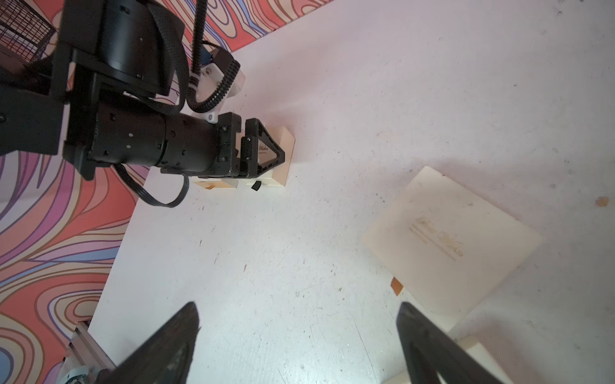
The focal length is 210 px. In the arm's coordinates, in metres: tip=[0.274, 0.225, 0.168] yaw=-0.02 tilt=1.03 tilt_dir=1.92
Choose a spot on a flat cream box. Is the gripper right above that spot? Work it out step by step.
Flat cream box: at (449, 239)
Spot straight below the gripper: (376, 311)
Error right in the picture ~ 0.073 m
Error up in the picture ~ 0.050 m
Picture right, in the arm's axes = (cos(yaw), sin(yaw)) = (cos(-0.02), sin(-0.02)) = (1.000, -0.020)
Picture up, in the arm's axes = (-sin(yaw), cos(yaw)) = (0.020, 1.000)
Move = error right * picture right + error up * picture up = 0.073 * (1.000, -0.020) + 0.050 * (0.020, 1.000) = (0.074, 0.049) m
Goal = tip + move = (0.274, 0.225) + (0.074, 0.049) = (0.348, 0.274) m
Distance to move = sqrt(0.074**2 + 0.049**2) = 0.089 m
Lined up (within 0.02 m)? 0.089 >= 0.02, so no
